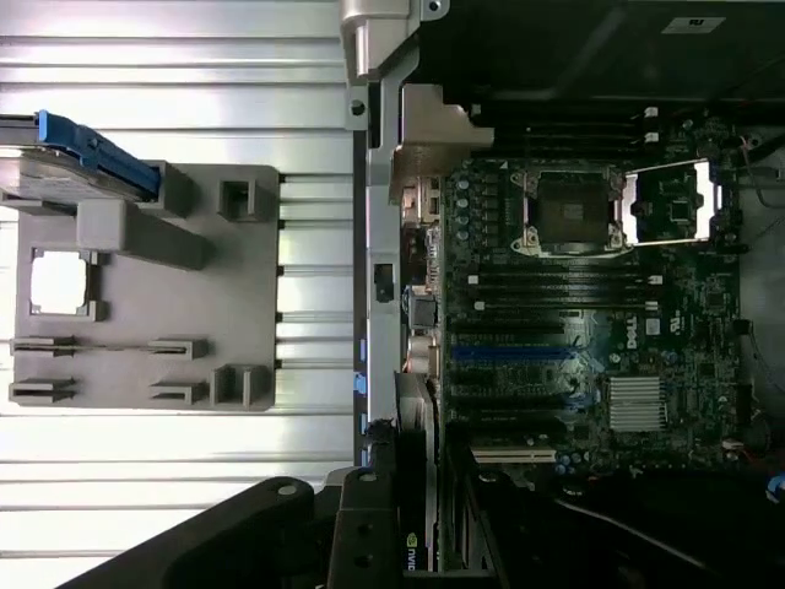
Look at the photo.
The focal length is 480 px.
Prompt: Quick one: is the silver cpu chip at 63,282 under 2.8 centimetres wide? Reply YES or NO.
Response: NO

